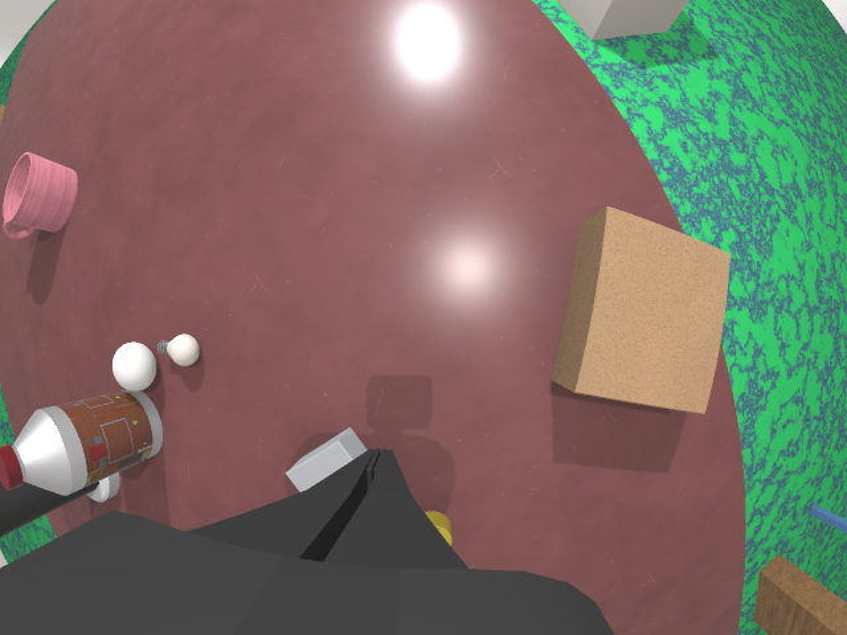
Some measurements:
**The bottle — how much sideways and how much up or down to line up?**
left 22.8 cm; down 2.9 cm

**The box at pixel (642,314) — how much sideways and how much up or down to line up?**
right 15.0 cm; up 6.4 cm

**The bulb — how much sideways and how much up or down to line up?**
left 17.0 cm; up 3.8 cm

